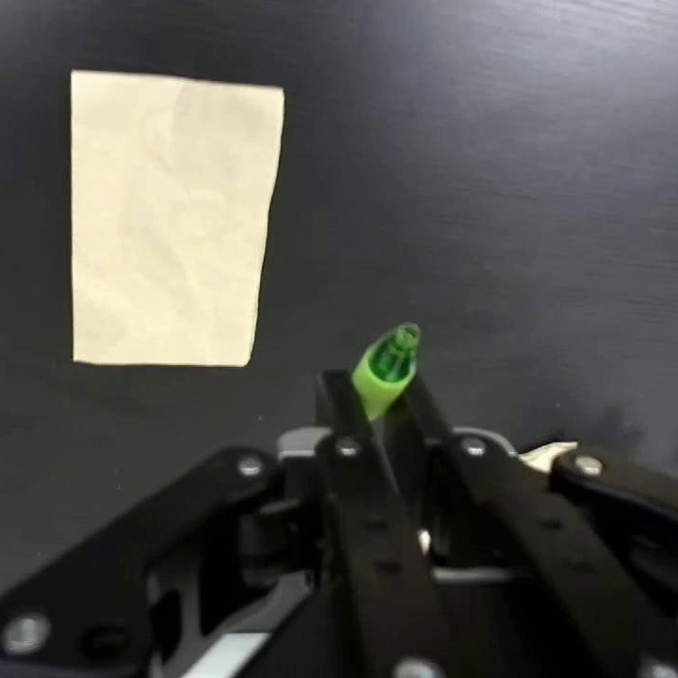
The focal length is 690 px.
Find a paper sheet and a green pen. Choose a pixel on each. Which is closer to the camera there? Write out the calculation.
Paper sheet: pixel (175, 135), depth: about 35.5 cm
Green pen: pixel (384, 370), depth: about 15.4 cm
Compare the depths: 15.4 < 35.5
Answer: green pen
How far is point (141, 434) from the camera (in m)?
0.445
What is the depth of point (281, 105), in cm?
35.7
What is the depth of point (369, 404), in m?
0.156
